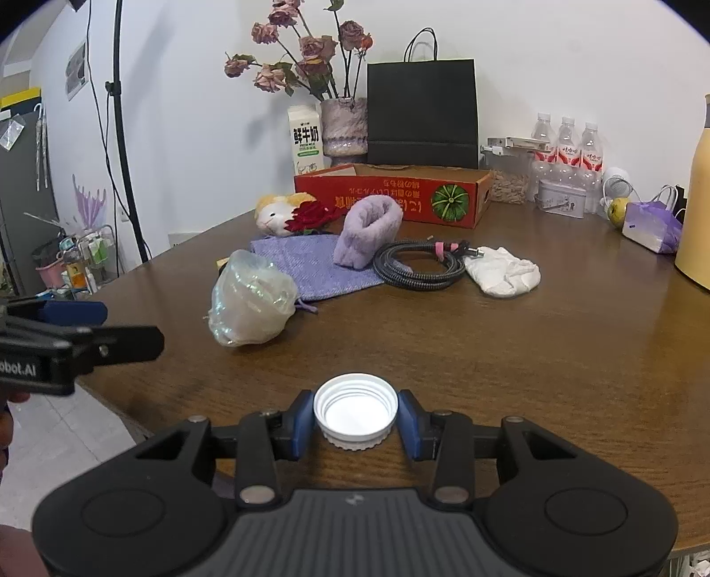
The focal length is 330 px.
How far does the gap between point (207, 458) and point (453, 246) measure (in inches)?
12.22

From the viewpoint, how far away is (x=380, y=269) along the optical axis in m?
0.305

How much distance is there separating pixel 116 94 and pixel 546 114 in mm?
1095

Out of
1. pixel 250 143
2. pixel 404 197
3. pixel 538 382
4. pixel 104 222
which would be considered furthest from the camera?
pixel 104 222

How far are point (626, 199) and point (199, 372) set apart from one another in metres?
0.765

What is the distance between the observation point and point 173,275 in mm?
377

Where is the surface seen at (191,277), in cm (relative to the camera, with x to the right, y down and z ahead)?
(-20.1, -5.3, 36.4)

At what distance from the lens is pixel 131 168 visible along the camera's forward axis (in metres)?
1.149

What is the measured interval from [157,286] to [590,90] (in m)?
0.953

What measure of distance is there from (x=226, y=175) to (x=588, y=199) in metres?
1.094

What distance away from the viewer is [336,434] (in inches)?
5.35

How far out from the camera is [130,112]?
3.235 ft

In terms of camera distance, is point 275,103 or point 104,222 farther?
point 104,222

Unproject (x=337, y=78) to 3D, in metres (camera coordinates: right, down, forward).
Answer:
(-0.051, -0.645, 0.705)

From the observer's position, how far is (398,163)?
681 mm

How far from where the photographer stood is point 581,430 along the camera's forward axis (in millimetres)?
144

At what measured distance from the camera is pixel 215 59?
77.2cm

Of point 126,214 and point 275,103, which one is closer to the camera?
point 275,103

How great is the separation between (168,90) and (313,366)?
1.330 m

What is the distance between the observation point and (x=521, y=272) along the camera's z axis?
0.921 feet

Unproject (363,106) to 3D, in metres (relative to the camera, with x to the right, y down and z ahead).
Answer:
(0.016, -0.494, 0.648)

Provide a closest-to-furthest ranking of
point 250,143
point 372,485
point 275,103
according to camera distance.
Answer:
point 372,485 → point 275,103 → point 250,143

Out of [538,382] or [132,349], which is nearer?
[132,349]
